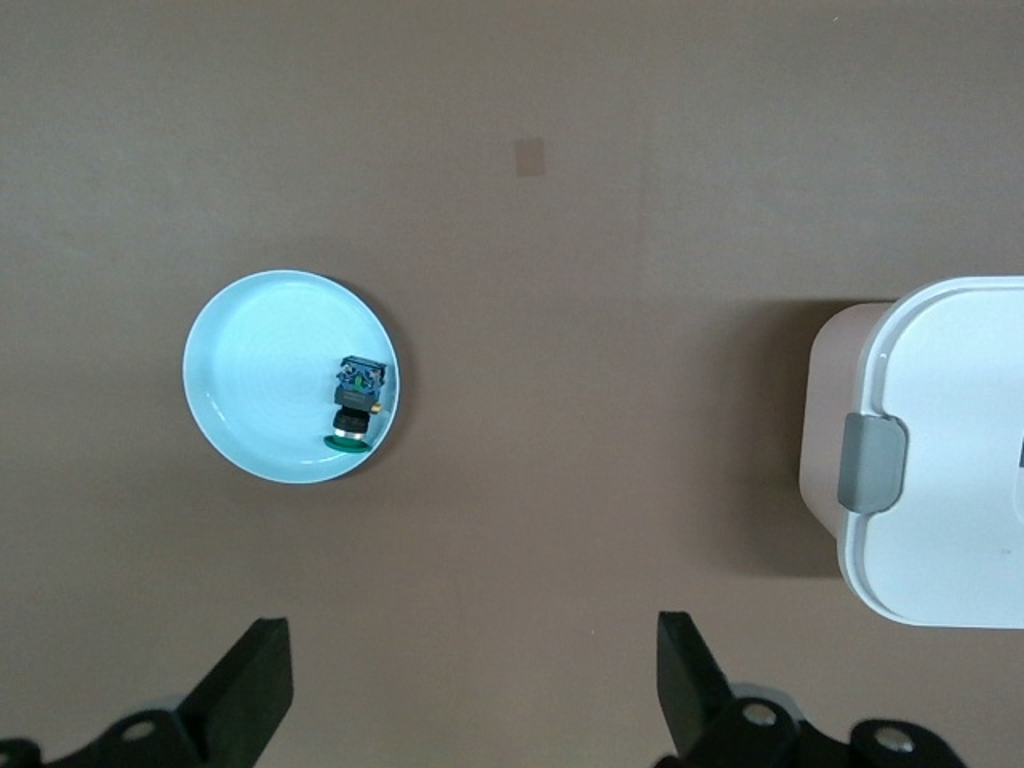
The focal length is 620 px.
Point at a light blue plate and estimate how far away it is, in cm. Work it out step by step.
Pixel: (258, 368)
Edge pixels: (183, 377), (399, 377)
Apparent span = 399 - 183 = 216 px
Actual span ≈ 18.6 cm
Distance = focal length · actual span / apparent span = 620 · 18.6 / 216 = 53.4 cm
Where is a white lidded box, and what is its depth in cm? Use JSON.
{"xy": [943, 450], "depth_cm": 38.8}
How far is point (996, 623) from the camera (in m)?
0.409
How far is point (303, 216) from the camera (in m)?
0.520
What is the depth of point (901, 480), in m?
0.390
